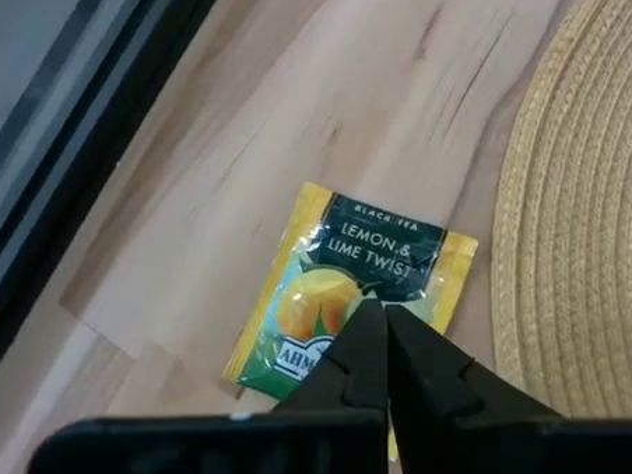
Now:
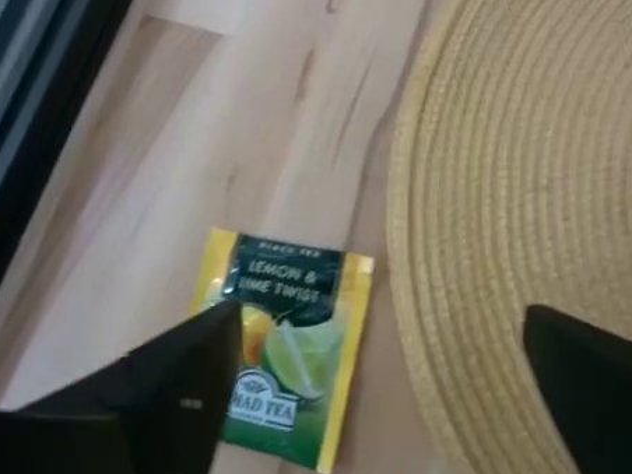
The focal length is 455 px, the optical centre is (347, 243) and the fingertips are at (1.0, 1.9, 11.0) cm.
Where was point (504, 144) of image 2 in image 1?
out of view
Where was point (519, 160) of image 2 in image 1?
out of view
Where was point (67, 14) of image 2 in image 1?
out of view
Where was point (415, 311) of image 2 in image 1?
[516, 305]
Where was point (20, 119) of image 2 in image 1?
[128, 48]
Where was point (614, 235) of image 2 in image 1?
out of view
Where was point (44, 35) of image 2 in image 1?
out of view
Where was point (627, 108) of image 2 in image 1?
out of view
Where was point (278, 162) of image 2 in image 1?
[386, 123]
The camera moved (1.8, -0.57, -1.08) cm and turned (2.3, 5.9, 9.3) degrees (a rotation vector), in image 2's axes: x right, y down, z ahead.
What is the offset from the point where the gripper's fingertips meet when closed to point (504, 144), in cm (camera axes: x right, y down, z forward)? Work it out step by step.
Match in image 1: out of view, so can't triangulate
Estimated depth ~ 17.0 cm
Right of the camera = (x - centre x) * depth / focal length = (504 - 347) * 17.0 / 455 = 5.9 cm
Down from the camera = (y - centre y) * depth / focal length = (144 - 243) * 17.0 / 455 = -3.7 cm
From the fingertips = (right, down, depth) - fingertips = (5.9, -3.7, 17.0) - (1.0, 1.9, 11.0) = (4.9, -5.6, 6.0) cm
Between the fingers? no
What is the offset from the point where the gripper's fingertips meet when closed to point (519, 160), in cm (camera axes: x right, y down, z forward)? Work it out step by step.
Match in image 1: out of view, so can't triangulate
Estimated depth ~ 16.8 cm
Right of the camera = (x - centre x) * depth / focal length = (519 - 347) * 16.8 / 455 = 6.4 cm
Down from the camera = (y - centre y) * depth / focal length = (160 - 243) * 16.8 / 455 = -3.1 cm
From the fingertips = (right, down, depth) - fingertips = (6.4, -3.1, 16.8) - (1.0, 1.9, 11.0) = (5.4, -5.0, 5.8) cm
Between the fingers? no
